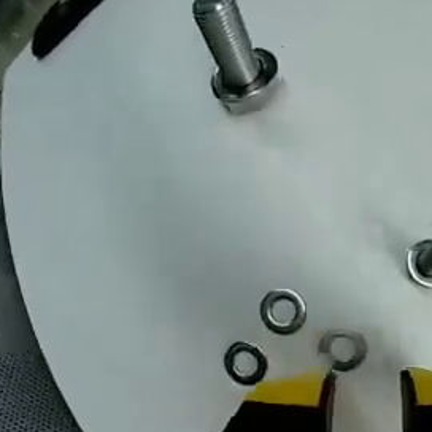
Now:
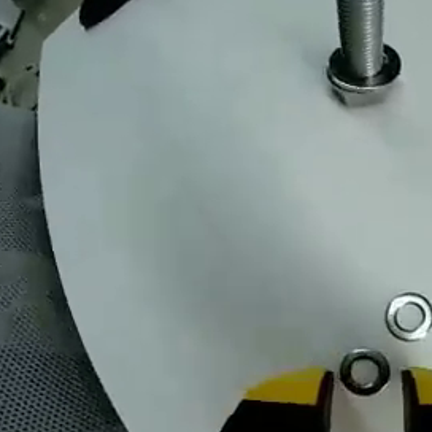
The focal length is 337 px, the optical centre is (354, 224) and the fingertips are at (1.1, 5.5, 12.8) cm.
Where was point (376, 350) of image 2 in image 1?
[254, 343]
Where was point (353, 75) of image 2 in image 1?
[233, 85]
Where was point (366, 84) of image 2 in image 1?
[246, 92]
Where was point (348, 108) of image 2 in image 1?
[233, 116]
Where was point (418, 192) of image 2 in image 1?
[293, 191]
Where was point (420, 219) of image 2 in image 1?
[293, 217]
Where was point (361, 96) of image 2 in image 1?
[242, 104]
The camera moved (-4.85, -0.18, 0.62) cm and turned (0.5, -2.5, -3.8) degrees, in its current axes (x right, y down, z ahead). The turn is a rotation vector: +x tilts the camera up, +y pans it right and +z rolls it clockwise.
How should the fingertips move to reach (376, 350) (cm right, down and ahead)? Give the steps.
Same point in image 1: (254, 343)
Lens distortion: too large to triangulate
Depth by eye ≈ 12.6 cm
Right of the camera ≈ 0.9 cm
Down from the camera ≈ 5.0 cm
From the fingertips = (right, down, depth) - fingertips = (0.9, 5.0, 12.6) - (1.1, 5.5, 12.8) = (-0.2, -0.5, -0.2) cm
Between the fingers? yes
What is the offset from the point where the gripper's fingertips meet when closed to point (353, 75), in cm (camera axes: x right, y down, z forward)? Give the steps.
Same point in image 1: (233, 85)
Lens distortion: too large to triangulate
Depth by eye ≈ 14.7 cm
Right of the camera ≈ -0.1 cm
Down from the camera ≈ -7.0 cm
From the fingertips = (right, down, depth) - fingertips = (-0.1, -7.0, 14.7) - (1.1, 5.5, 12.8) = (-1.2, -12.5, 1.9) cm
Between the fingers? no
